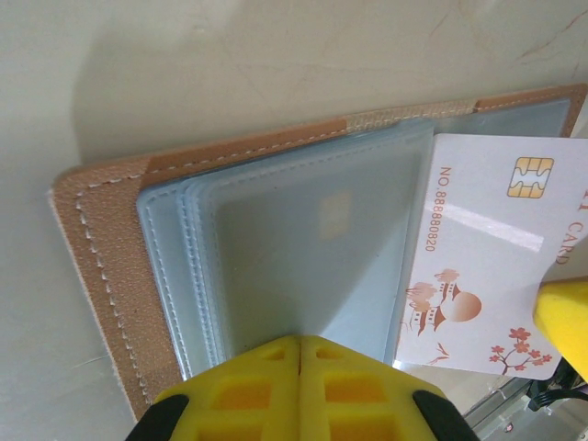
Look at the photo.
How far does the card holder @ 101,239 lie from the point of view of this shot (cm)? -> About 6.4 cm
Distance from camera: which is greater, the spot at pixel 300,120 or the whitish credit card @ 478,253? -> The whitish credit card @ 478,253
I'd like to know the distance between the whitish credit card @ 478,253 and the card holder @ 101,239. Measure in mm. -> About 96 mm
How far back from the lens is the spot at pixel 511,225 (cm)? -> About 9.9 cm
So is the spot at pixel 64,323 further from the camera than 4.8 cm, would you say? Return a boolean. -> True
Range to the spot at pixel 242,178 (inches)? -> About 2.6 in
